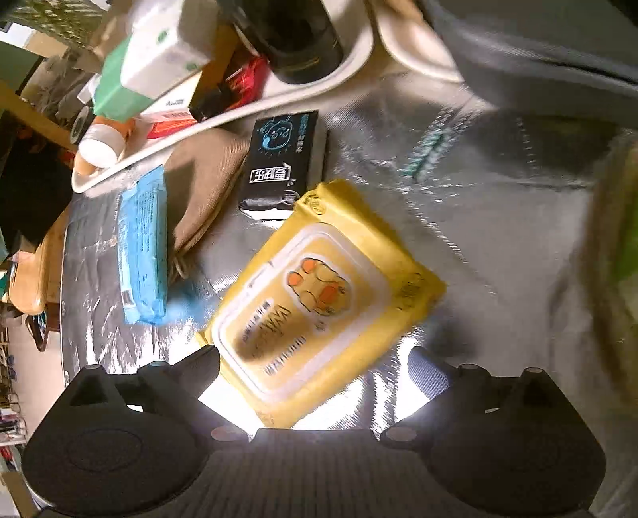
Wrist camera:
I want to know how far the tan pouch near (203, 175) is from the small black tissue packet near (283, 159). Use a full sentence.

distance from the tan pouch near (203, 175) to the small black tissue packet near (283, 159) is roughly 3.2 inches

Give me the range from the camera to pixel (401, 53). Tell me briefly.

Measured from the camera, pixel (401, 53) is 6.7 inches away.

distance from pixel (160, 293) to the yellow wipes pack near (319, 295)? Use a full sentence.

The segment joining pixel (160, 293) and the yellow wipes pack near (319, 295) has a length of 5.5 inches.

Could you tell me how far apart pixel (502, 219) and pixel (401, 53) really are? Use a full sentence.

The vector from pixel (502, 219) to pixel (401, 53) has a length of 5.6 inches.

